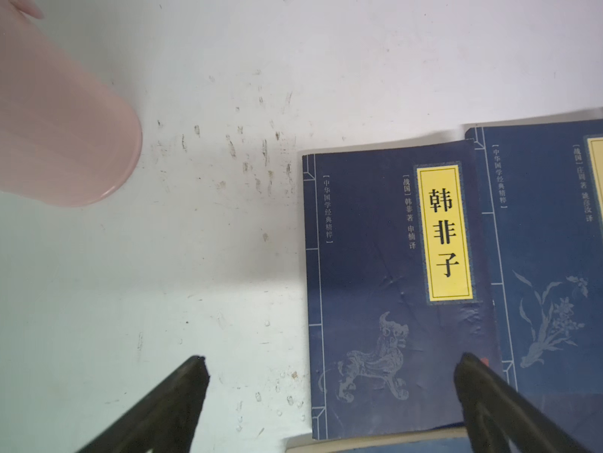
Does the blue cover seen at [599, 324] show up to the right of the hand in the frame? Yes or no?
Yes
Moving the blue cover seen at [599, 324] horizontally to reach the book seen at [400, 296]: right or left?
left
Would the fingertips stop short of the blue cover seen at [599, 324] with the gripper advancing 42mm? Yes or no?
Yes
